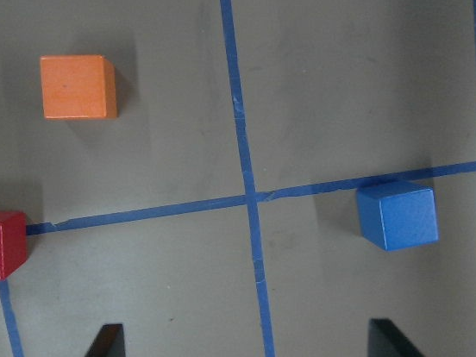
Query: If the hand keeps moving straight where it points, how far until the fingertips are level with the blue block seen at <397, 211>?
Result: 18.4 cm along the approach axis.
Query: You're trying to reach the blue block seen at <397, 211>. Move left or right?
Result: It's right for the blue block seen at <397, 211>.
